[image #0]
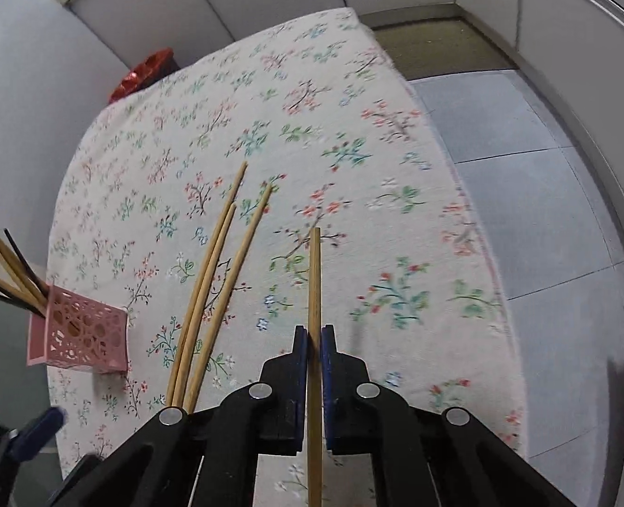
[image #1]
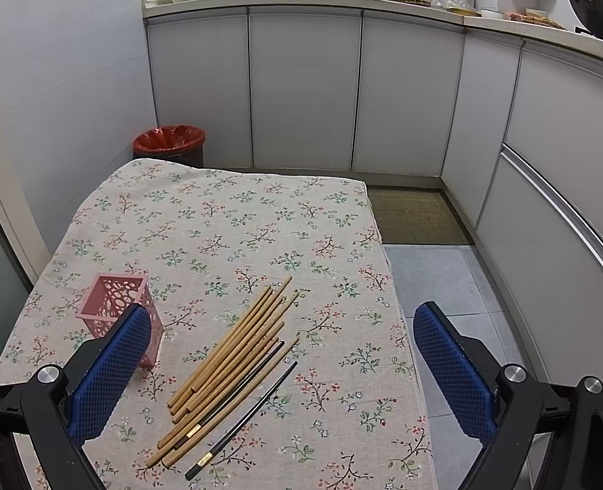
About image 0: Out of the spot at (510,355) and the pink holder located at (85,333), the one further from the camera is the pink holder located at (85,333).
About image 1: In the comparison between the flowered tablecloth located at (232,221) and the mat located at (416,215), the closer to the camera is the flowered tablecloth.
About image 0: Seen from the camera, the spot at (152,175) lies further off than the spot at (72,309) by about 0.135 metres.
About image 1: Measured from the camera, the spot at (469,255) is 1.043 metres away.
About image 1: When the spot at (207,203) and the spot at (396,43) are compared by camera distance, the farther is the spot at (396,43).
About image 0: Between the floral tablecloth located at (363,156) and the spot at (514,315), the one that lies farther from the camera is the spot at (514,315).
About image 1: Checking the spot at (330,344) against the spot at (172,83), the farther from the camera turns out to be the spot at (172,83).
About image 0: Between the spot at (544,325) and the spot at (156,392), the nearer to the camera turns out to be the spot at (156,392).
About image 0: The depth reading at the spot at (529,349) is 0.374 metres.
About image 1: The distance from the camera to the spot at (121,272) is 0.500 metres.
